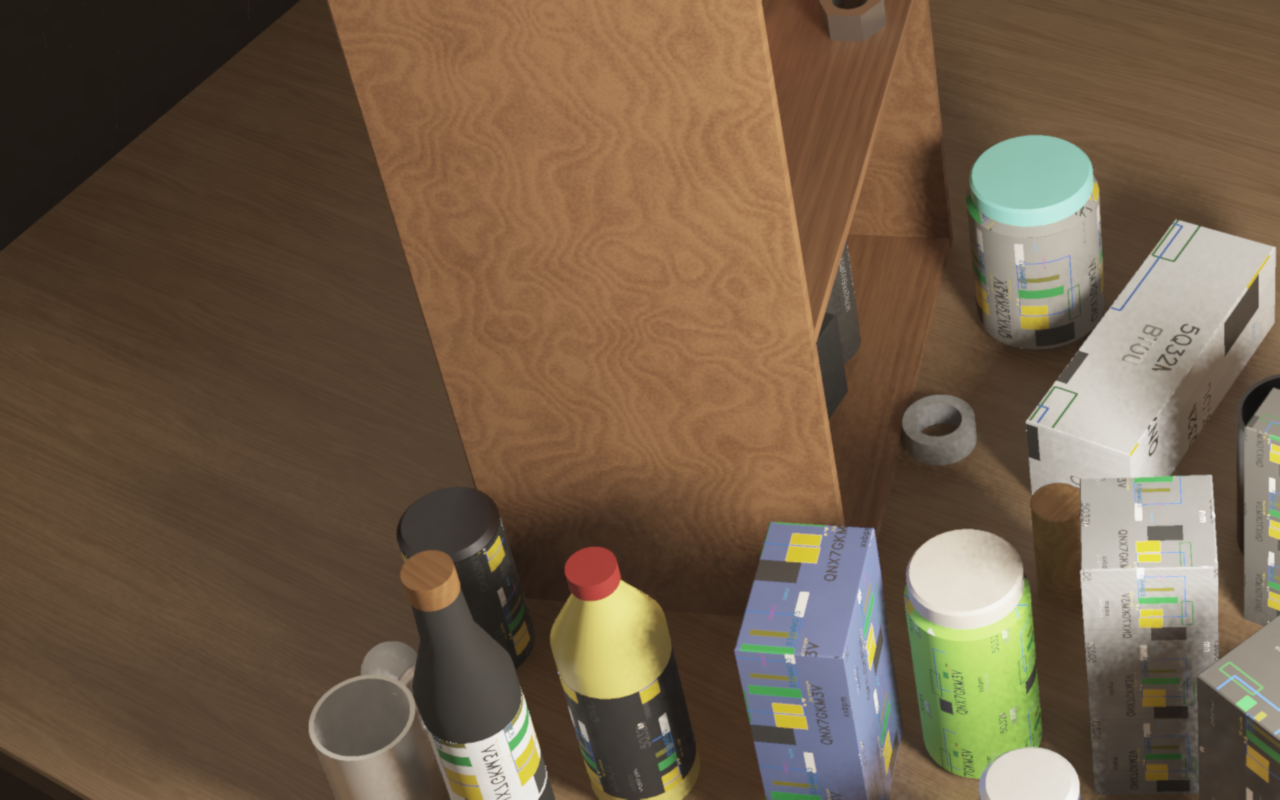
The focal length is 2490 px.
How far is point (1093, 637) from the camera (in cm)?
137.0
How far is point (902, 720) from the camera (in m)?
1.533
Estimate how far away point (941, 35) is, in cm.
202.9
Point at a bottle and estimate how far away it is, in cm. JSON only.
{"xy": [622, 685], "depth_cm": 143.1}
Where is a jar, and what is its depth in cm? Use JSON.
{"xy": [972, 649], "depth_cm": 140.2}
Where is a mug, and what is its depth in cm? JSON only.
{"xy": [368, 729], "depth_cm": 155.4}
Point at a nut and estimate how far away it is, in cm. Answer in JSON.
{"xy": [852, 18], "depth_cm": 161.1}
